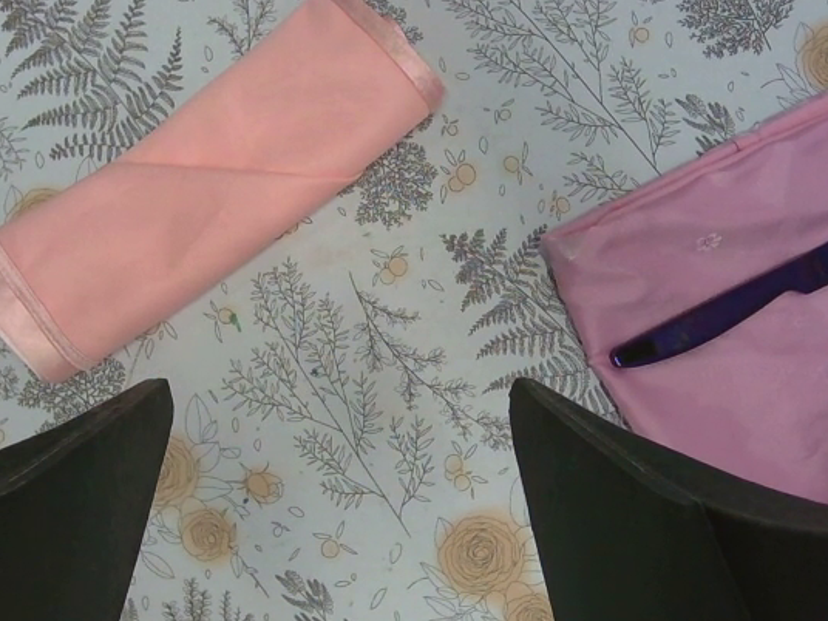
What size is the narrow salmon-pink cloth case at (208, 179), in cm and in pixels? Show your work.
Real span ≈ 24.2 cm
Opposite edges: (1, 334), (401, 37)
Span in pixels = √((401 - 1)² + (334 - 37)²) = 498 px
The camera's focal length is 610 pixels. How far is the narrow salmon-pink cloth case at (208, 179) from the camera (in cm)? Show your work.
Depth = focal length · real span / span in pixels = 610 · 24.2 / 498 = 29.6 cm
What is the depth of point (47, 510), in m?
0.09
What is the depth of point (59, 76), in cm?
33.1
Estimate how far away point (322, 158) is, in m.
0.30
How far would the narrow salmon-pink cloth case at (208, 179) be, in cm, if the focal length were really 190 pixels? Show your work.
Depth = focal length · real span / span in pixels = 190 · 24.2 / 498 = 9.2 cm
